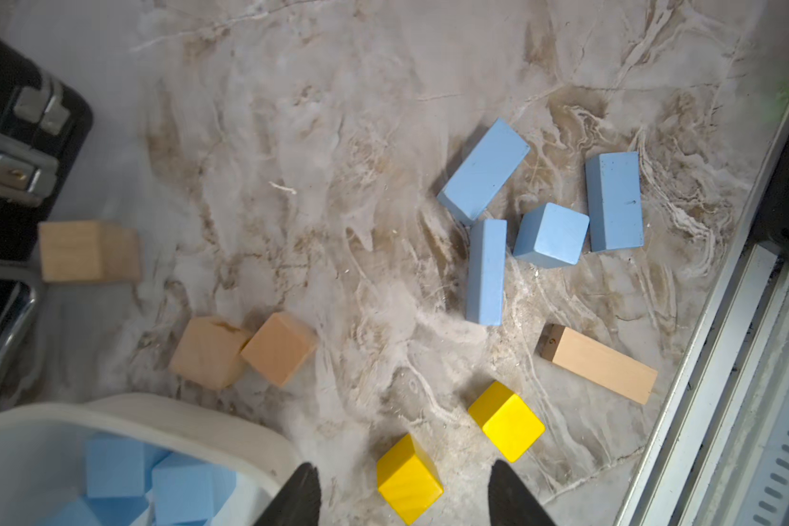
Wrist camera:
**Q: lateral offset of the cube near (409, 483) from the end effector's fingertips. (Unit: centimetres)**
right by 0.2 cm

**In tool terms, how much left/right and up/down until the tool tip points at the thin light-blue block near (488, 167)? (Unit: centimetres)**
right by 5.4 cm, then up by 6.3 cm

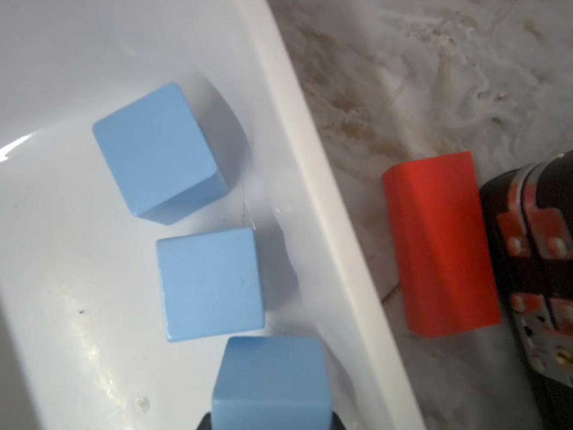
**Q: lateral offset of the red block near (440, 242) from the end effector's fingertips. (Unit: centimetres)**
right by 6.1 cm

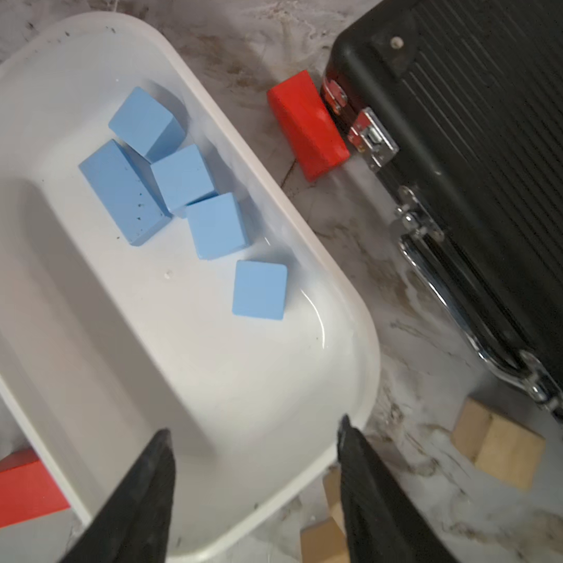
**Q: lateral offset of the block near (131, 202) from the end effector's fingertips. (Unit: centimetres)**
left by 8.2 cm

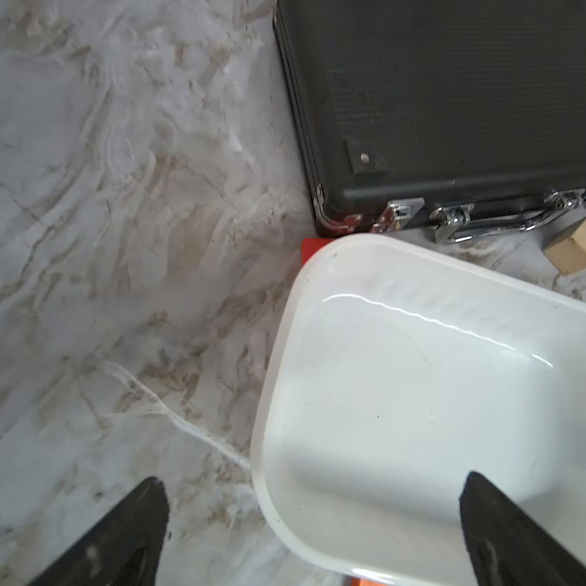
**Q: lateral offset of the white tray near (441, 371) from the end effector's fingertips. (Unit: centimetres)**
right by 9.6 cm

